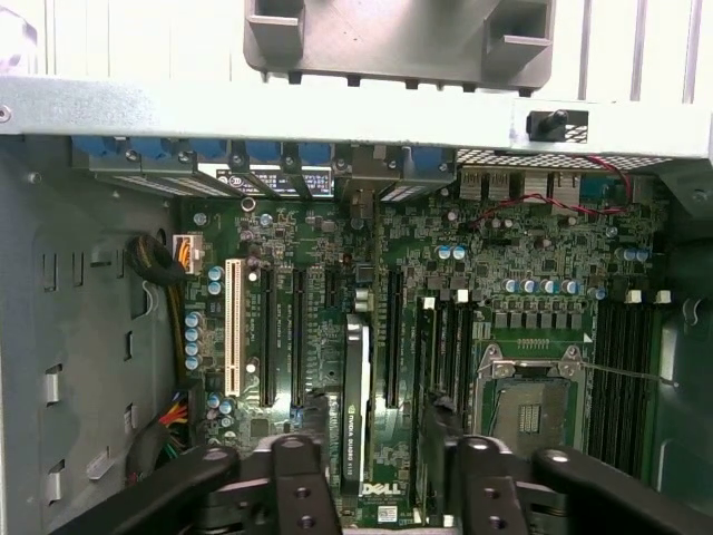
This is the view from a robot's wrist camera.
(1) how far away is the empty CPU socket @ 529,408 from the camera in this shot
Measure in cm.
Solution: About 29.7 centimeters.
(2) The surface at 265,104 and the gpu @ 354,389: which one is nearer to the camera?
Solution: The surface at 265,104.
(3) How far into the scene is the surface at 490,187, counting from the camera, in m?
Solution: About 0.271 meters.
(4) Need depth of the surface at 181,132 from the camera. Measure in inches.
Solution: About 5.1 inches.
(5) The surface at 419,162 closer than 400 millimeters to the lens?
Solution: Yes.
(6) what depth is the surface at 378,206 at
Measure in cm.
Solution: About 27.7 centimeters.
